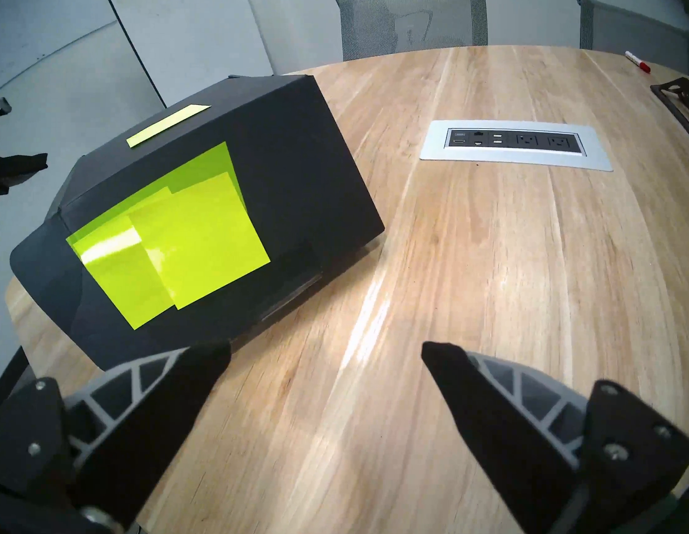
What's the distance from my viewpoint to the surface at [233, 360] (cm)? 26.5 centimeters
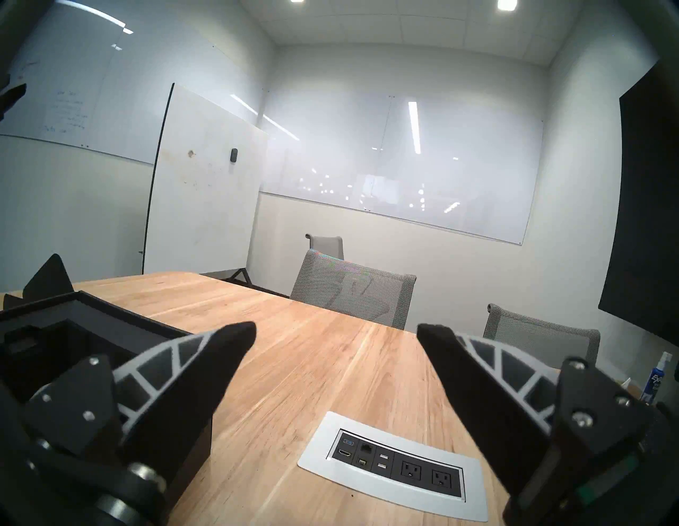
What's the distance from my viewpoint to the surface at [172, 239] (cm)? 192.9 centimeters
